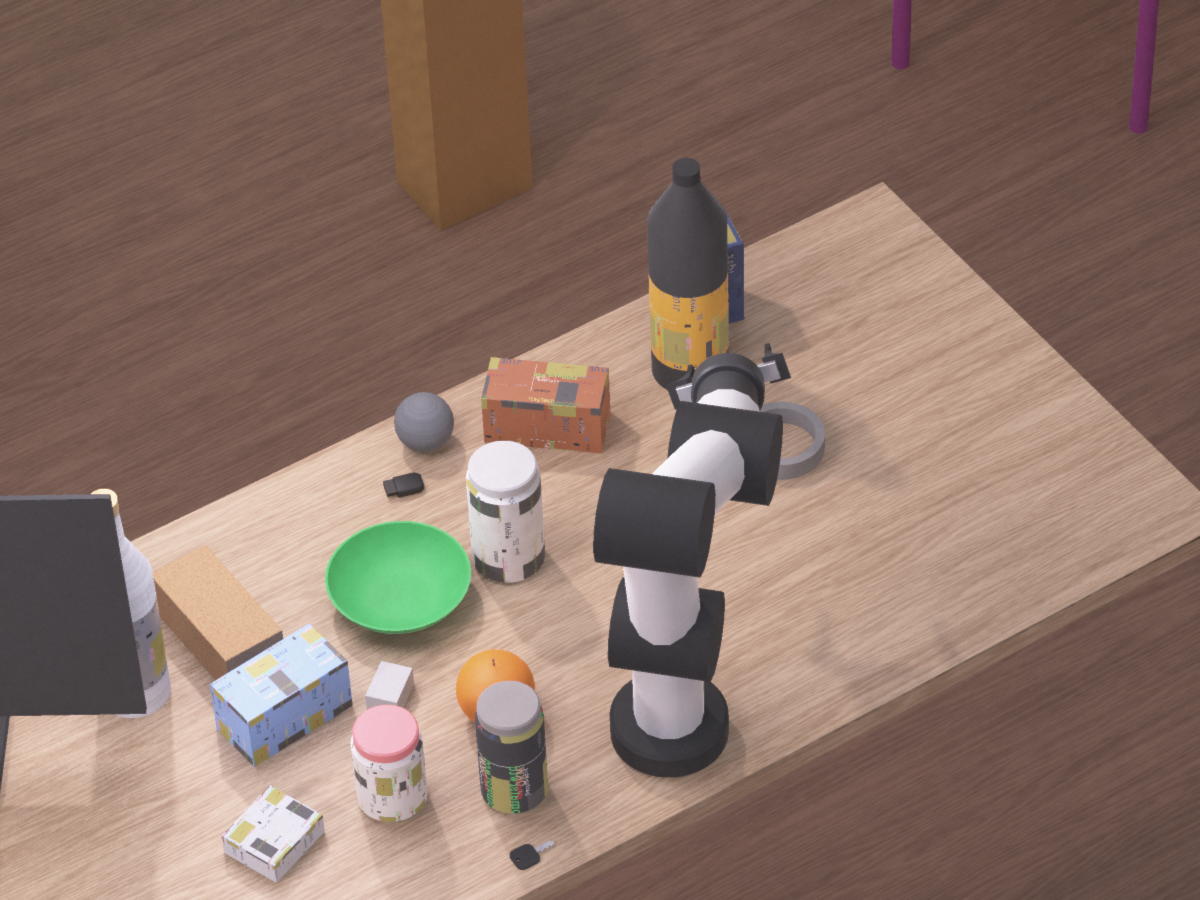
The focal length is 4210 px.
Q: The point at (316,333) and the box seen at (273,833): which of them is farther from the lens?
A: point at (316,333)
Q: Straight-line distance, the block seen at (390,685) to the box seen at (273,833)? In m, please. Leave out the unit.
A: 0.23
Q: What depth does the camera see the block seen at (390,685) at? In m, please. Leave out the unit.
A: 4.43
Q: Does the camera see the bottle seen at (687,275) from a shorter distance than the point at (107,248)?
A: yes
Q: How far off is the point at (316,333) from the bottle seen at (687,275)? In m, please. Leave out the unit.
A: 1.51
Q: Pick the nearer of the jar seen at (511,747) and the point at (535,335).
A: jar seen at (511,747)
